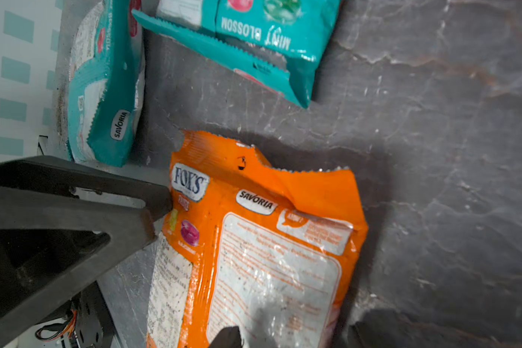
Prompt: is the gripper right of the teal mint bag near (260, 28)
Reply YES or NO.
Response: YES.

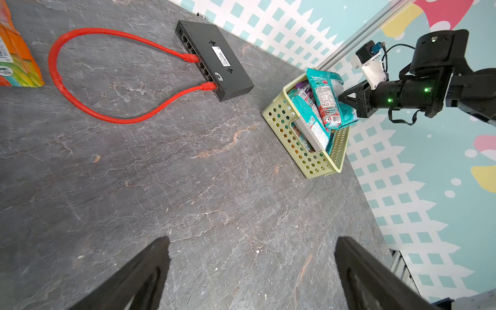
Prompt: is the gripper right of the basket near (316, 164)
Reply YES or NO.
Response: NO.

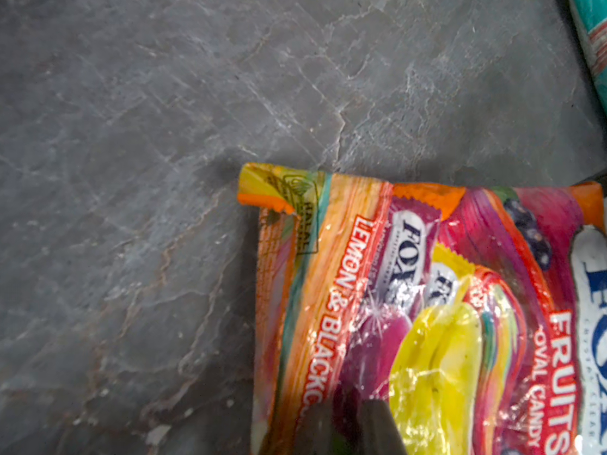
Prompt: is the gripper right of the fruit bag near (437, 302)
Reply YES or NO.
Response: NO.

